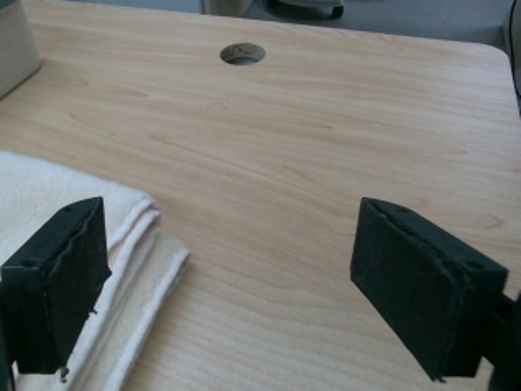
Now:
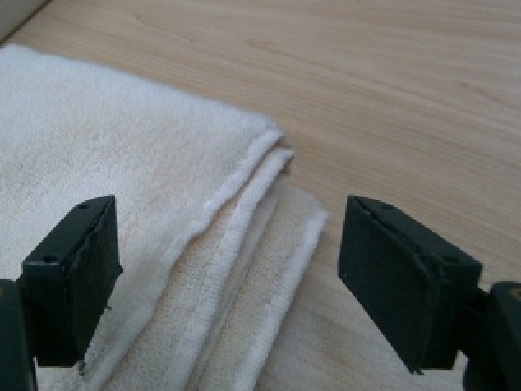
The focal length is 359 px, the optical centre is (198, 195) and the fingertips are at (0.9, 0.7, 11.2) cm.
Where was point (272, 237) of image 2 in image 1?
[149, 265]
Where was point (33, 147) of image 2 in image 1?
out of view
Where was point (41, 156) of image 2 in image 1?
out of view
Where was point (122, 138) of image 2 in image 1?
[53, 207]
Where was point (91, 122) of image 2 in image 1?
[32, 197]
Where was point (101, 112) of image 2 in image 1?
[39, 190]
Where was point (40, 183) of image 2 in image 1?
out of view
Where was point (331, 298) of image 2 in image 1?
[195, 307]
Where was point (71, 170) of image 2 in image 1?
[17, 228]
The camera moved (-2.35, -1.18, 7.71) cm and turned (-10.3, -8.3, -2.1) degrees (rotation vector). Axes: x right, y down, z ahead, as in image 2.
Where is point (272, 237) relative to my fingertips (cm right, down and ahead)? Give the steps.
In image 1: (149, 265)
Lens distortion: small
Without the rotation = (149, 265) rotated by (10.3, 8.3, 2.1) degrees = (201, 198)
Disparity in x = 201 - 272 = -71 px
Pixels from centre = 201 - 198 = 3 px
Depth = (focal length * move right - pixels from centre * move ahead) / disparity = (359 * (-2.35) - 3 * 7.71) / (-71) = (-843.65 - 23.13) / (-71) = -866.78 / (-71) = 12.2 cm
Right of the camera = (x - centre x) * depth / focal length = (272 - 198) * 12.2 / 359 = 2.5 cm
Down from the camera = (y - centre y) * depth / focal length = (237 - 195) * 12.2 / 359 = 1.4 cm
From the fingertips = (right, down, depth) - fingertips = (2.5, 1.4, 12.2) - (0.9, 0.7, 11.2) = (1.6, 0.7, 1.0) cm
Would the fingertips close on that exact spot? maybe
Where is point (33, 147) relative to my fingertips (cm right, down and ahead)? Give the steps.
In image 1: out of view, so can't triangulate
Depth: about 12.9 cm
Right of the camera = (x - centre x) * depth / focal length = (33 - 198) * 12.9 / 359 = -5.9 cm
Down from the camera = (y - centre y) * depth / focal length = (147 - 195) * 12.9 / 359 = -1.7 cm
From the fingertips = (right, down, depth) - fingertips = (-5.9, -1.7, 12.9) - (0.9, 0.7, 11.2) = (-6.8, -2.4, 1.7) cm
Would the fingertips close on that exact spot? no
